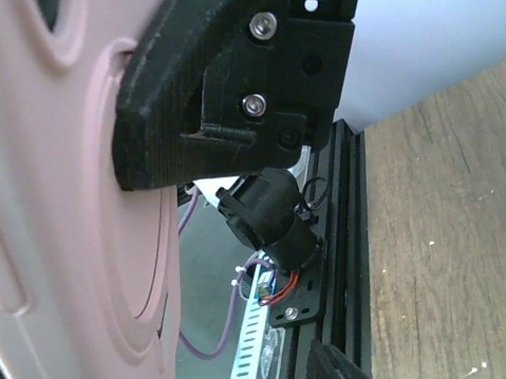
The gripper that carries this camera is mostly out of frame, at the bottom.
From the hand camera's perspective, the pink case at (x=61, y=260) is offset from the gripper centerline by 0.047 metres up.
To line the gripper up with the pink case, it needs to move 0.019 metres left.
